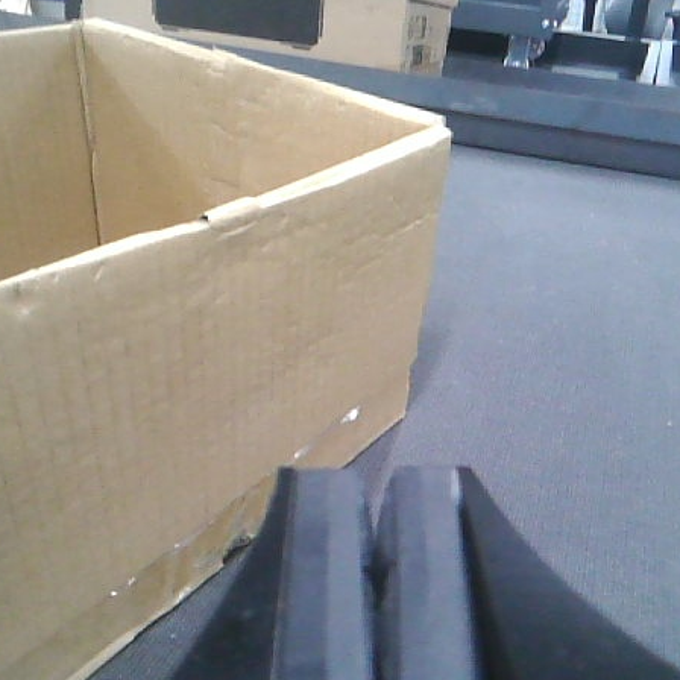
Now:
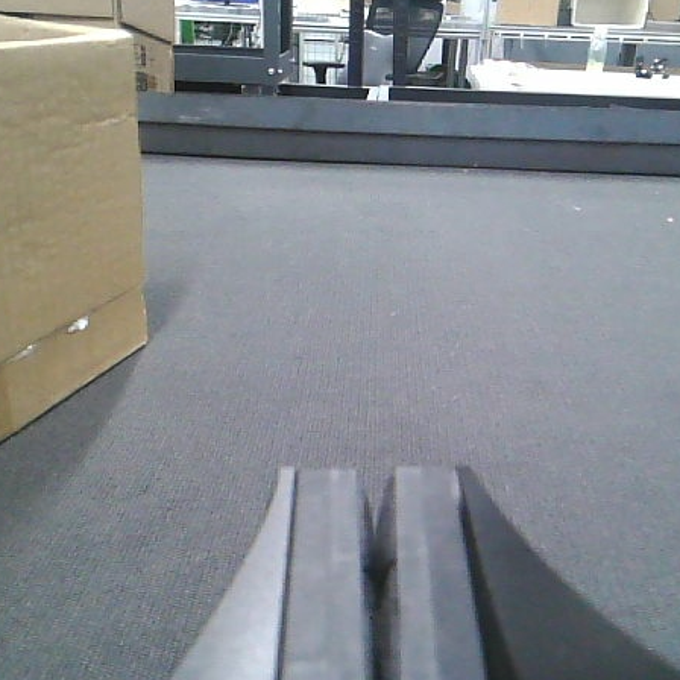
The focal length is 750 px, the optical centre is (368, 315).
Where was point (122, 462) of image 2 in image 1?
hidden
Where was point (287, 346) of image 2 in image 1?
[548, 454]
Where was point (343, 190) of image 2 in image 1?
[618, 213]
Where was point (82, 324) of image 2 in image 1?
[353, 414]
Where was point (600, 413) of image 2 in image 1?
out of view
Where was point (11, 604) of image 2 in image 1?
out of view
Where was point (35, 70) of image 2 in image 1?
[357, 195]
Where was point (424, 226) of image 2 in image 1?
out of view
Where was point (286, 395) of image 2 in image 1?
[544, 527]
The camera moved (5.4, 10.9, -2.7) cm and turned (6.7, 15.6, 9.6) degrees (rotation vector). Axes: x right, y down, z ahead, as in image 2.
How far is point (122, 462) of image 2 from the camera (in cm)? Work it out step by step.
Same point in image 1: hidden, so can't triangulate
Depth by eye ≈ 37.6 cm
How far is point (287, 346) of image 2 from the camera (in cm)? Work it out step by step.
Same point in image 1: (548, 454)
Lens distortion: small
Corrected for the turn = (548, 454) rotated by (-6.7, -15.6, -9.6) degrees = (371, 526)
Shift in y = 526 − 346 = 180 px
Pixels from centre = 526 − 315 = 211 px
Depth = (focal length × move down − pixels from centre × move ahead) / shift = (750 × 10.9 − 211 × (-2.7)) / 180 = (8175 − (-569.7)) / 180 = 8744.7 / 180 = 48.6 cm
